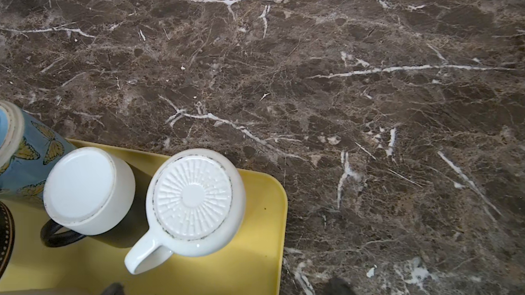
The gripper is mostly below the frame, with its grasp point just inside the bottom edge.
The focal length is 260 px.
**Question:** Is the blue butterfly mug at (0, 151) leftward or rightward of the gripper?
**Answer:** Should be left.

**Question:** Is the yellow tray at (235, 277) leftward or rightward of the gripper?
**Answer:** Should be right.

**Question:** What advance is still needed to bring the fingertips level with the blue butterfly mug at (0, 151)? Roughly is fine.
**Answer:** It's 15 cm.

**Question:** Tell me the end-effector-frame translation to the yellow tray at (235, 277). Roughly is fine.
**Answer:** It's 1 cm right, 16 cm down and 13 cm forward in the gripper's frame.

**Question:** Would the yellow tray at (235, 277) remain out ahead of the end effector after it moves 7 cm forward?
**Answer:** Yep

